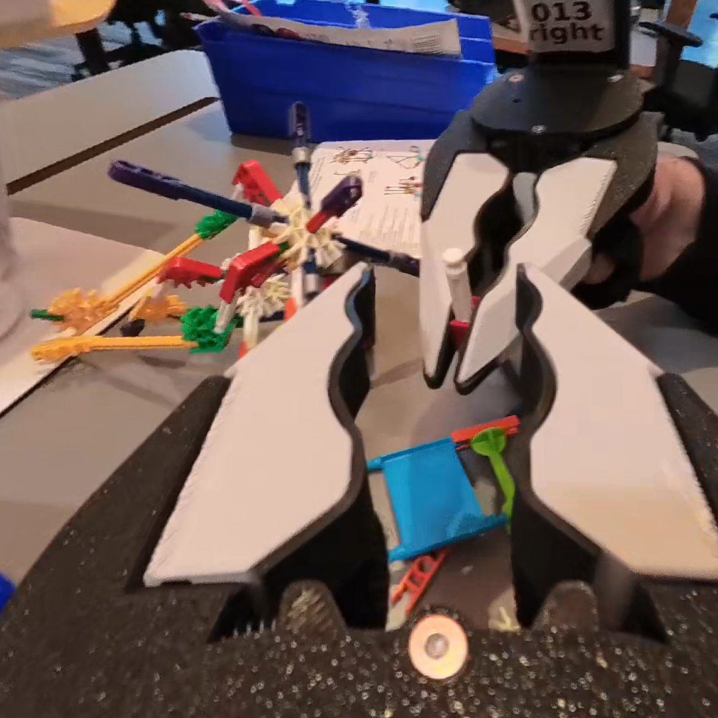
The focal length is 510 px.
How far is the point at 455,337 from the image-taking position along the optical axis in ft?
0.54

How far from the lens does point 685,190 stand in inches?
9.61

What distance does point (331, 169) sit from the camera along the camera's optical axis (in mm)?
486

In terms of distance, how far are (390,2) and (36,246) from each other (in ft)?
17.84

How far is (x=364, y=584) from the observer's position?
0.744 feet

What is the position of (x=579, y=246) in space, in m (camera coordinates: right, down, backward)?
(0.074, -0.038, -0.155)

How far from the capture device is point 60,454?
0.29 m

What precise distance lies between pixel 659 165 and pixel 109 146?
1.705 feet

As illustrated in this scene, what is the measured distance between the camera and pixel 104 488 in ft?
0.27

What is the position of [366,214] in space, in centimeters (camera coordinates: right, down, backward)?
(1.1, -12.6, -42.9)

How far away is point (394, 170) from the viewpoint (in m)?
0.47

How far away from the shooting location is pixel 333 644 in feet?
0.18

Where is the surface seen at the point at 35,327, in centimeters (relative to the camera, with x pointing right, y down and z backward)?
(-18.9, -2.3, -34.9)

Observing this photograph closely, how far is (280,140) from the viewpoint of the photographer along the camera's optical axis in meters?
0.56
